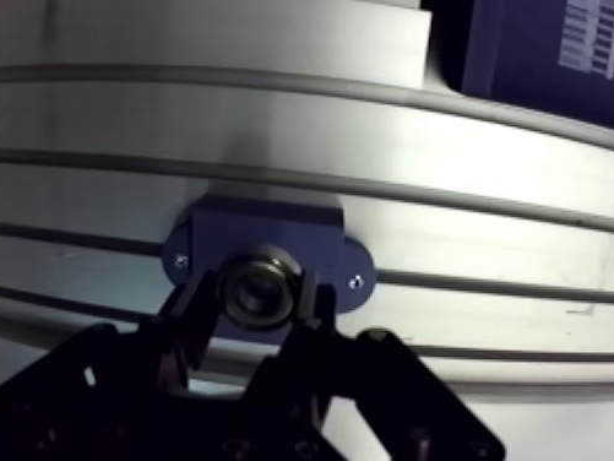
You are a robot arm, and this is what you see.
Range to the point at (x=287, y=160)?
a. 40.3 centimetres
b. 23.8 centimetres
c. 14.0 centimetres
b. 23.8 centimetres
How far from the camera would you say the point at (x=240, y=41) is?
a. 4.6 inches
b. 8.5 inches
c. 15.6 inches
b. 8.5 inches
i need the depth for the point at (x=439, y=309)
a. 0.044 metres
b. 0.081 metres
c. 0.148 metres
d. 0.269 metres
d. 0.269 metres
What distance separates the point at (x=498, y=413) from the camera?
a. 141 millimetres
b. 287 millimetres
b. 287 millimetres
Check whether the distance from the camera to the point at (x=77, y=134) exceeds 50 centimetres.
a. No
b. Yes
a. No
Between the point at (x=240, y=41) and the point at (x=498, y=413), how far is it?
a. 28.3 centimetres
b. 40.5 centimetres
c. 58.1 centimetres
a. 28.3 centimetres
